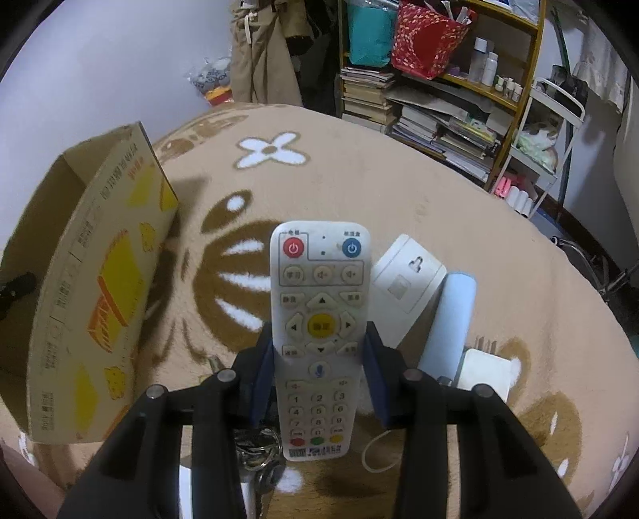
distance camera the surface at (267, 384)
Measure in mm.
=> Roughly 86 millimeters
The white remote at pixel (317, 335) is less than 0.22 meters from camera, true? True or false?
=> True
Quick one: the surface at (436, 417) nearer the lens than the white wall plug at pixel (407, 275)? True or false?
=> True
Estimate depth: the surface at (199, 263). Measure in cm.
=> Roughly 19.6 centimeters
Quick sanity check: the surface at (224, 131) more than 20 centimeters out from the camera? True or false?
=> True
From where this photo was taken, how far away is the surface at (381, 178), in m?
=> Roughly 0.248 meters
